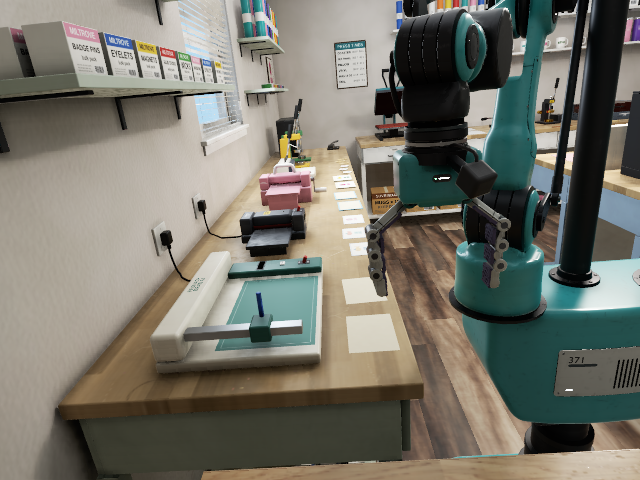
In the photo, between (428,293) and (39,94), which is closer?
(39,94)

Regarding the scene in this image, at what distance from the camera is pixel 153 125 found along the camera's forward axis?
1.24 meters

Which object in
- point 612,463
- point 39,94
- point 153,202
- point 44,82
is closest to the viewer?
point 612,463

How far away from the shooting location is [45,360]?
72.5 centimetres

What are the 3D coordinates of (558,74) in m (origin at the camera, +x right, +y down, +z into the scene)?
(2.451, -1.701, 4.220)

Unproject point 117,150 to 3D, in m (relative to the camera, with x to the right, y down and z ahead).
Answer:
(-0.505, -0.223, 1.023)

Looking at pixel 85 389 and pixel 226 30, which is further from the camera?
pixel 226 30

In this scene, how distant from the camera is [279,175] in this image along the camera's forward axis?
6.356 feet

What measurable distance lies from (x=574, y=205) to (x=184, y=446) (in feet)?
2.83

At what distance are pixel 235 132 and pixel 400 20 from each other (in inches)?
100.88

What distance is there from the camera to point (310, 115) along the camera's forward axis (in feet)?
14.42

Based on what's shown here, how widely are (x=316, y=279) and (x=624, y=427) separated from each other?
59.07 inches

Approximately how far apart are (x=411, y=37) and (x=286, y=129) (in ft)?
10.04

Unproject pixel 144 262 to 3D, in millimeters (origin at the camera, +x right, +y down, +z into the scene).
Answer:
(-478, 61, 1119)

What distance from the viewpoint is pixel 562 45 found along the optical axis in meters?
3.93

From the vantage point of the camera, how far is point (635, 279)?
0.80 meters

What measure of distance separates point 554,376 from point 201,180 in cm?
137.0

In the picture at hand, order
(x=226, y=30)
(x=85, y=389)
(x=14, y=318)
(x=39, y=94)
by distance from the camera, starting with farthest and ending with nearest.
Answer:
(x=226, y=30)
(x=85, y=389)
(x=14, y=318)
(x=39, y=94)

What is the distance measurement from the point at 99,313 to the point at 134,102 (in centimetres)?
59.0

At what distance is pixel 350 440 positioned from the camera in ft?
2.51

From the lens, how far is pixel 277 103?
14.259 feet

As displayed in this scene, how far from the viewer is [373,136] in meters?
4.33

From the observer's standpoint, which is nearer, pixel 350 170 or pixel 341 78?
pixel 350 170
